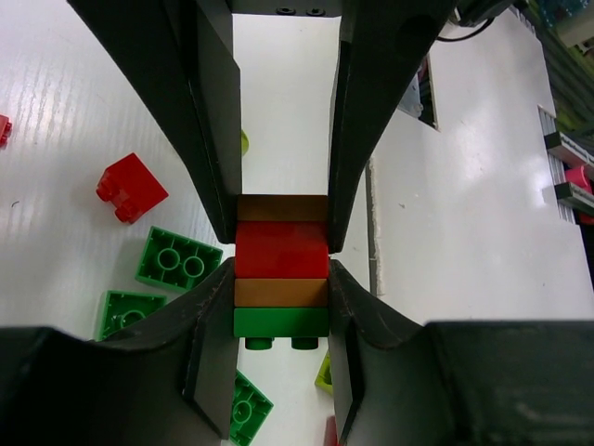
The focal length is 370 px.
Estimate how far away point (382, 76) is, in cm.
7.7
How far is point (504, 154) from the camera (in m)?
0.580
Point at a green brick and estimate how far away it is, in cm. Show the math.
Pixel: (176, 262)
Edge pixels: (170, 289), (187, 238)
Apparent span = sqrt((187 - 170)^2 + (289 - 238)^2) = 54 px
True span ≈ 3.2 cm
Distance from the camera = focal length * true span / apparent span = 370 * 3.2 / 54 = 21.9 cm
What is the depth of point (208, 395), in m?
0.091
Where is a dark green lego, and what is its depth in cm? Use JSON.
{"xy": [252, 406], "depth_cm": 23.0}
